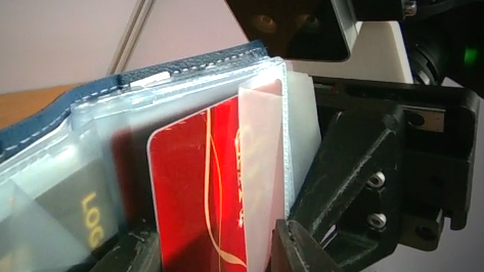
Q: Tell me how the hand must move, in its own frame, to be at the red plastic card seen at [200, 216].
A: 0.004 metres to the left, then 0.009 metres up, then 0.002 metres back
